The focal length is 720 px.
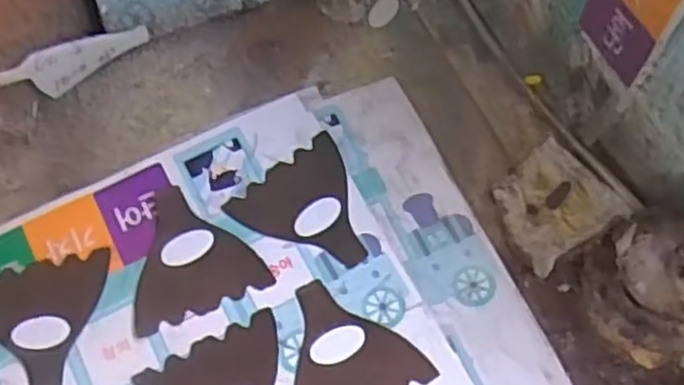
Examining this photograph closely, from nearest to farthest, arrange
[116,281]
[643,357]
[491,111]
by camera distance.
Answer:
[643,357] → [116,281] → [491,111]

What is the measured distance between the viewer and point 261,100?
2.412 ft

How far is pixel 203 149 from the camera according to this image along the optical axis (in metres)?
0.70

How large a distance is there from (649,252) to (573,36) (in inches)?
9.56

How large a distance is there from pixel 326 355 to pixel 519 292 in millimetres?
180

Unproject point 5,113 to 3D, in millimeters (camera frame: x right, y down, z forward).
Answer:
(-331, -78, 708)

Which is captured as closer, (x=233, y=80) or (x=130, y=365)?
(x=130, y=365)

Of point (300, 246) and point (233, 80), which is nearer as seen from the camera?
point (300, 246)

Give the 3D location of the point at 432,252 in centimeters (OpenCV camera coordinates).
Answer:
(8.3, 5.5, 66.5)

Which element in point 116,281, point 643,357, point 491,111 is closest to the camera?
point 643,357

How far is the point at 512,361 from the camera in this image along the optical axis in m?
0.62

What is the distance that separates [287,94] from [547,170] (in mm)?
269

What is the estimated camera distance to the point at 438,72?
753mm

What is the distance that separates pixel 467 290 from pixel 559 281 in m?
0.08

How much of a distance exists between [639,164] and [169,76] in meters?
0.47

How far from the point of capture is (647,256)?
53.8cm

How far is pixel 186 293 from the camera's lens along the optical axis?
64.6cm

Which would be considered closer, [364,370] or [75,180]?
[364,370]

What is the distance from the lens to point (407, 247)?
66.7cm

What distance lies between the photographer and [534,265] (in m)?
0.65

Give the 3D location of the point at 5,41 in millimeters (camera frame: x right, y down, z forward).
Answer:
(-319, -143, 683)

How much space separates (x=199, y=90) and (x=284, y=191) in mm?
149

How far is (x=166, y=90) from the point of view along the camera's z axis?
74.9cm
